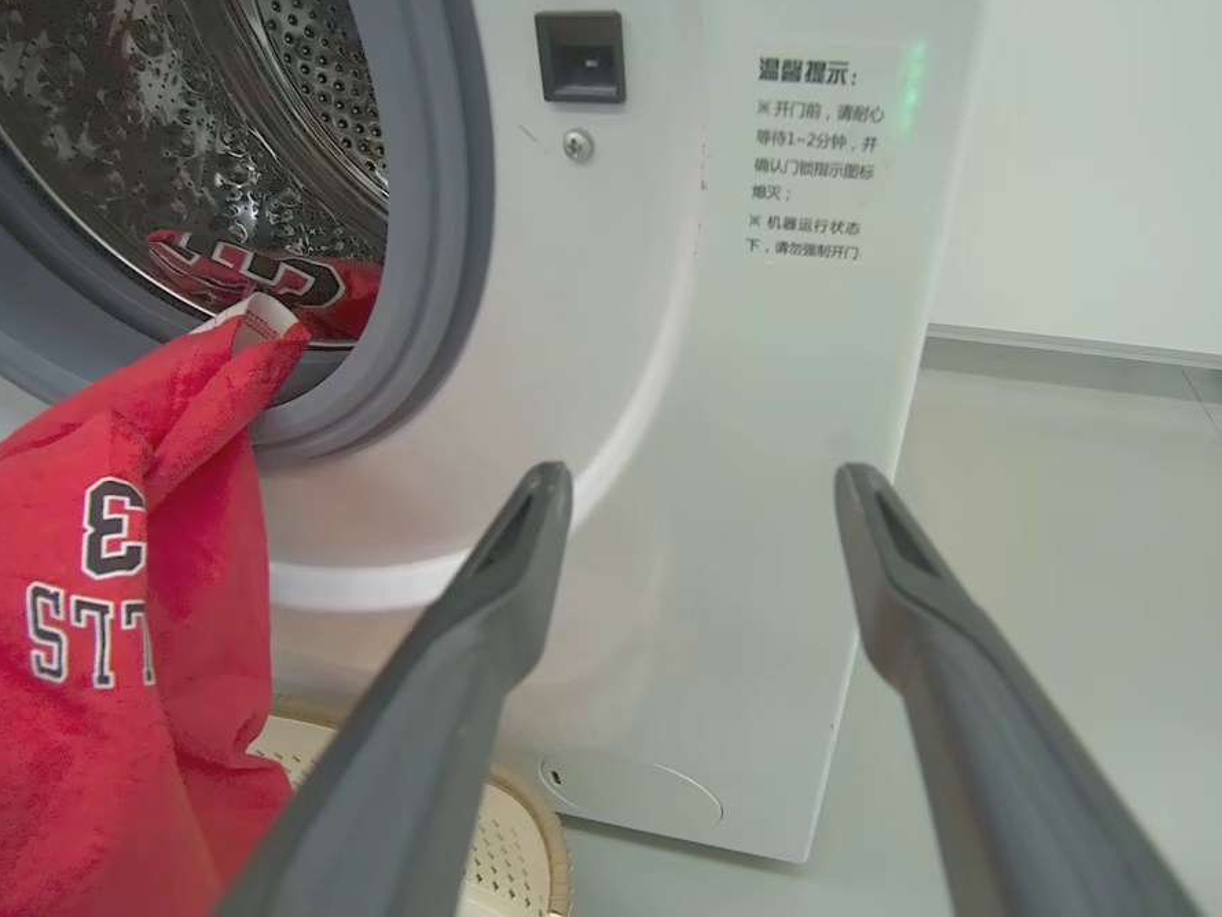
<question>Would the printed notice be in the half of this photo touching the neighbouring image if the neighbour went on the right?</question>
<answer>Yes.</answer>
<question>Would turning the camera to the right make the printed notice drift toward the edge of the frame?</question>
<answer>No.</answer>
